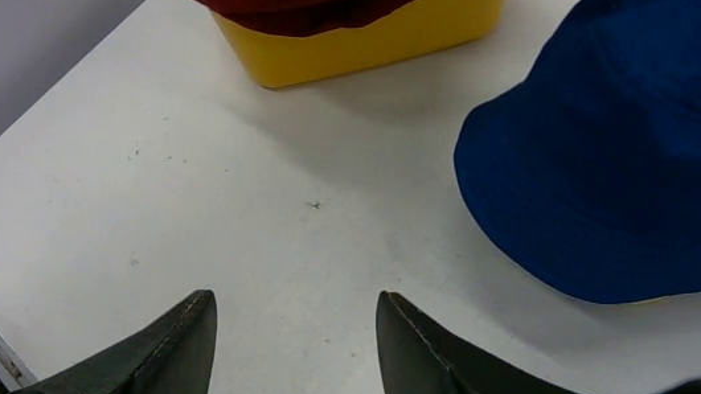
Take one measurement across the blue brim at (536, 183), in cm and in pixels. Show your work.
True span ≈ 16.4 cm
Opposite edges: (468, 117), (655, 298)
Span in the image = √((655 − 468)² + (298 − 117)²) = 260 px
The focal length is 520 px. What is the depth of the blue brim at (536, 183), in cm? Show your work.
Distance from the camera = focal length × true span / span in the image = 520 × 16.4 / 260 = 32.8 cm
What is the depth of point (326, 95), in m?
0.557
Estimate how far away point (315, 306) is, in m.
0.452
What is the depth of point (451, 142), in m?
0.497
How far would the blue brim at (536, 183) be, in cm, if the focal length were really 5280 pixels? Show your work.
Distance from the camera = focal length × true span / span in the image = 5280 × 16.4 / 260 = 333.0 cm
